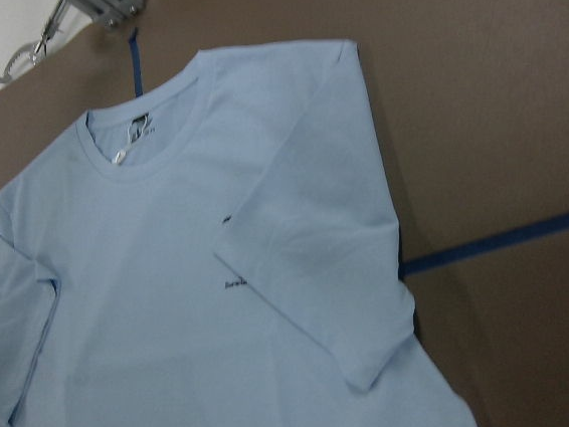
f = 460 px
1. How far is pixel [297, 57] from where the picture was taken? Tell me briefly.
41.2 cm, roughly.
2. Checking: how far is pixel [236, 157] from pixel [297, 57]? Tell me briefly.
I get 10.4 cm.
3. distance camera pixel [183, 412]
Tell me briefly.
Looks like 38.8 cm.
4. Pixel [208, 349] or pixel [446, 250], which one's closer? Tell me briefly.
I'd say pixel [446, 250].
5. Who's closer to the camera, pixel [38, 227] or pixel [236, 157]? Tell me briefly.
Going with pixel [236, 157].
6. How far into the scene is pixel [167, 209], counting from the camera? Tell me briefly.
I'd estimate 44.6 cm.
